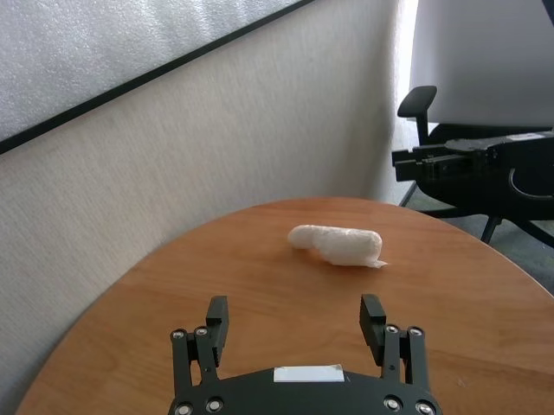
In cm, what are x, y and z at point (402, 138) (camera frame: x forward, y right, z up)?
(142.6, 54.3, 30.5)

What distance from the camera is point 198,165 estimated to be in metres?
0.597

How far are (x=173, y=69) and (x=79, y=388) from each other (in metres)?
0.447

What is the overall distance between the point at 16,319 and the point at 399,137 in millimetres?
1369

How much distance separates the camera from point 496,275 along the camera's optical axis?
1.232 ft

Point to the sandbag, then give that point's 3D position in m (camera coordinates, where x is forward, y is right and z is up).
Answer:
[338, 245], at (0.418, 0.080, -0.042)

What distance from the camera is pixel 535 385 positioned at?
0.287 meters

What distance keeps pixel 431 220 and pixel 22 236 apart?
0.521 m

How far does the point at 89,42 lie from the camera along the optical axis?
398 millimetres

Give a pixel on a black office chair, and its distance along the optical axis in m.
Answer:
(423,105), 1.102 m

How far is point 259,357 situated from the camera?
36.6 centimetres

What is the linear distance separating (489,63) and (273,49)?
2.593 ft

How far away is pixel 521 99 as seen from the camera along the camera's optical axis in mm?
1064

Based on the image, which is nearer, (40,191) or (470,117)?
(40,191)

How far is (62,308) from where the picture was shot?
18.17 inches

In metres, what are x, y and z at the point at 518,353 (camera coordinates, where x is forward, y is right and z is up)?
(0.309, 0.225, -0.131)

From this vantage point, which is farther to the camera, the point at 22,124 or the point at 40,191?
the point at 40,191

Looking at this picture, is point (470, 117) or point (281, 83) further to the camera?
point (470, 117)

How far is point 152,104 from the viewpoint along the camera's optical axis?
0.502m
